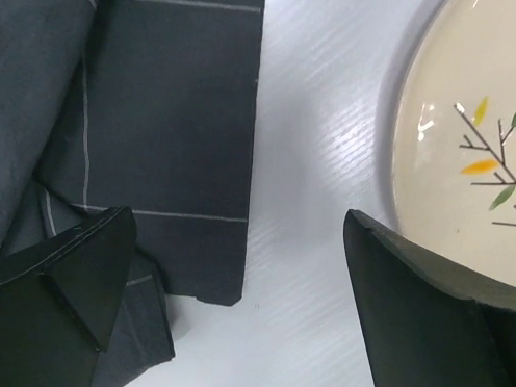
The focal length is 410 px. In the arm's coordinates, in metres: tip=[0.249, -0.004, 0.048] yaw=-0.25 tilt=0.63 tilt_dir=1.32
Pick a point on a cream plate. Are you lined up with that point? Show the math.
Cream plate: at (487, 143)
Where the gripper would land if it went straight down: (241, 183)
Error right in the picture ≈ 0.108 m
Error up in the picture ≈ 0.020 m
Picture right, in the arm's axes = (cos(yaw), sin(yaw)) = (cos(-0.25), sin(-0.25)) = (0.969, -0.247)
Picture up, in the arm's axes = (-sin(yaw), cos(yaw)) = (0.247, 0.969)
Move = error right * picture right + error up * picture up = 0.108 * (0.969, -0.247) + 0.020 * (0.247, 0.969) = (0.110, -0.007) m
Target = tip + move = (0.249, -0.004) + (0.110, -0.007) = (0.359, -0.011) m
Length of the move = sqrt(0.110^2 + (-0.007)^2) = 0.110 m
Lined up (within 0.02 m)? 0.110 >= 0.02, so no
